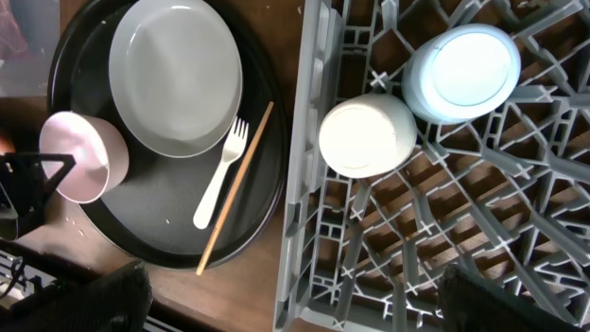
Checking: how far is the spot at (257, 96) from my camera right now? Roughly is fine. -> 350 millimeters
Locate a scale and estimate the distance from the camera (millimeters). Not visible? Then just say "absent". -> absent
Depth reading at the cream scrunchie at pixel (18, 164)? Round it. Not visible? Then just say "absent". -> absent
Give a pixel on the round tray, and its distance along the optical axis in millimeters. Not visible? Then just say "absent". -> (136, 244), 452 millimeters
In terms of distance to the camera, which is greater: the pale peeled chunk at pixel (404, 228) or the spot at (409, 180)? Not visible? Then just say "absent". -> absent
